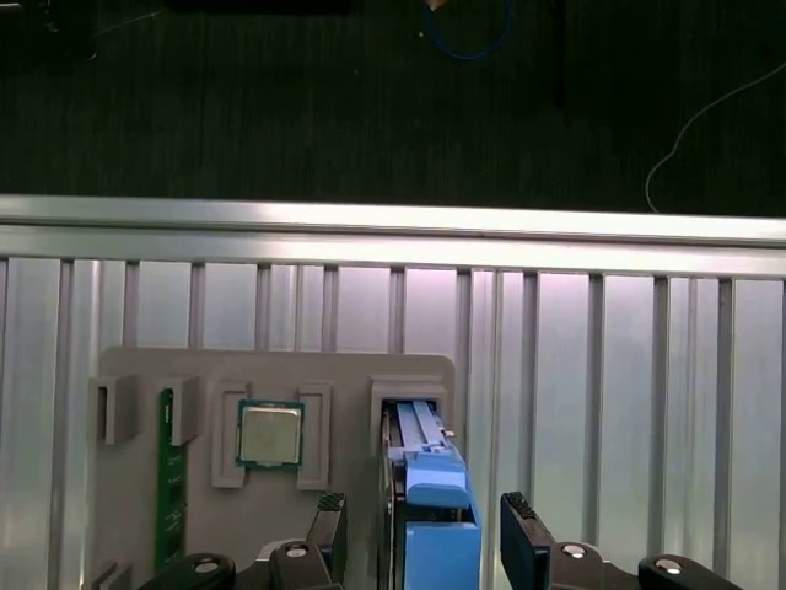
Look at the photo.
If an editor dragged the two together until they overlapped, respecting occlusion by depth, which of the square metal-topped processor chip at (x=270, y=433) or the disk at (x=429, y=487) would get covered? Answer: The square metal-topped processor chip
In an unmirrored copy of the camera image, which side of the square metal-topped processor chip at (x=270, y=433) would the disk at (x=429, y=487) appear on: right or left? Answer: Right
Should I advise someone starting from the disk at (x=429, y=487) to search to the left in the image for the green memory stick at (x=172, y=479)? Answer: Yes
